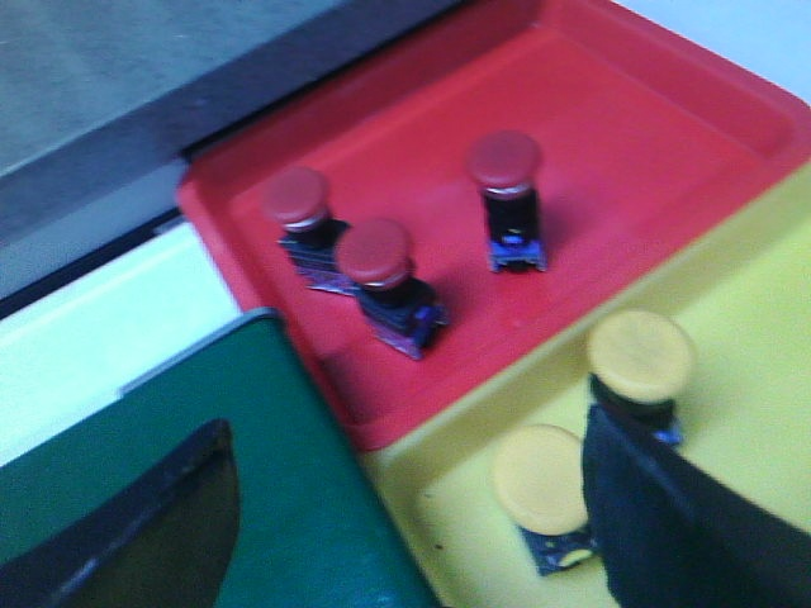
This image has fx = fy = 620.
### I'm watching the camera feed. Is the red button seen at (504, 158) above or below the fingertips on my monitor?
Above

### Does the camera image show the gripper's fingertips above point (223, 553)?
Yes

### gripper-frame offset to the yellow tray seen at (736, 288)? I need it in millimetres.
170 millimetres right, 43 millimetres down, 210 millimetres forward

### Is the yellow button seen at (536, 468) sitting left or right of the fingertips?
Right

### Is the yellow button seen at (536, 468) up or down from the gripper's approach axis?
Down

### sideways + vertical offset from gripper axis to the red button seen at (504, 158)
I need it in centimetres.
4.6 centimetres right, 2.4 centimetres up

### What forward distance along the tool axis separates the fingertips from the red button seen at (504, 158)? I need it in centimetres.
Approx. 21.0 centimetres

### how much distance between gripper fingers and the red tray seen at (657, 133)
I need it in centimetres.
Approx. 34.6 centimetres

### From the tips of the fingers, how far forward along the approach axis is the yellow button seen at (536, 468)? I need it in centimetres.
Approx. 8.4 centimetres

